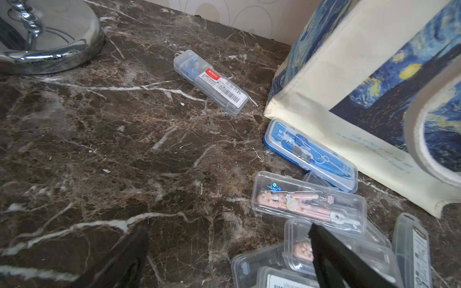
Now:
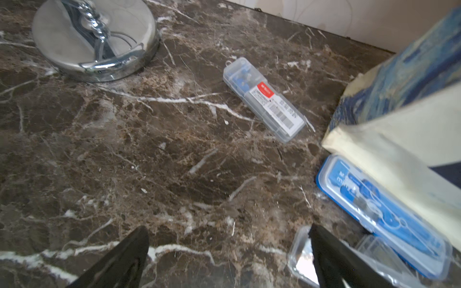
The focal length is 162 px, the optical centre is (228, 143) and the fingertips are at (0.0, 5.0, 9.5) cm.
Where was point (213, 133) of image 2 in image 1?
[171, 113]
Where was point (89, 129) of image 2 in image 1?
[31, 120]
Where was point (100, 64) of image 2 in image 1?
[33, 55]
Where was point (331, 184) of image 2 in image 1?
[274, 140]
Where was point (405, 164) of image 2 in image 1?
[318, 114]
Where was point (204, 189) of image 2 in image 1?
[169, 161]
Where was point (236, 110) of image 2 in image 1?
[190, 93]
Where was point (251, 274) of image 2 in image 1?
[222, 222]
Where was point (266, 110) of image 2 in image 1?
[215, 89]
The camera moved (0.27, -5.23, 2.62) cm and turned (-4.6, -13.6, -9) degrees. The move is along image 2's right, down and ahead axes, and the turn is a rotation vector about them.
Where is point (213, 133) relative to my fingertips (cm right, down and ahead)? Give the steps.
Match in image 1: (171, 113)
Lens distortion: small
With the camera's turn undone = (171, 113) rotated by (4.6, 13.6, 9) degrees = (217, 96)
Disparity in y = 96 - 133 = -37 px
Pixels from centre = 96 - 143 = -47 px
Depth = (focal length · move down - pixels from centre · move ahead) / disparity = (162 · (-5.23) - (-47) · 2.62) / (-37) = (-847.26 - (-123.14)) / (-37) = -724.12 / (-37) = 19.6 cm
Right of the camera = (x - centre x) · depth / focal length = (213 - 228) · 19.6 / 162 = -1.8 cm
Down from the camera = (y - centre y) · depth / focal length = (133 - 143) · 19.6 / 162 = -1.2 cm
Offset = (right, down, depth) - fingertips = (-1.8, -1.2, 19.6) - (0.0, 5.0, 9.5) = (-1.8, -6.2, 10.1) cm
Would the fingertips close on that exact spot? no
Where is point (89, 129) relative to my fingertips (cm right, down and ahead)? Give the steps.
Match in image 1: (31, 120)
Lens distortion: small
With the camera's turn undone = (31, 120) rotated by (4.6, 13.6, 9) degrees = (109, 90)
Disparity in y = 90 - 129 = -39 px
Pixels from centre = 90 - 143 = -53 px
Depth = (focal length · move down - pixels from centre · move ahead) / disparity = (162 · (-5.23) - (-53) · 2.62) / (-39) = (-847.26 - (-138.86)) / (-39) = -708.4 / (-39) = 18.2 cm
Right of the camera = (x - centre x) · depth / focal length = (89 - 228) · 18.2 / 162 = -15.6 cm
Down from the camera = (y - centre y) · depth / focal length = (129 - 143) · 18.2 / 162 = -1.6 cm
Offset = (right, down, depth) - fingertips = (-15.6, -1.6, 18.2) - (0.0, 5.0, 9.5) = (-15.6, -6.6, 8.7) cm
Would the fingertips close on that exact spot? no
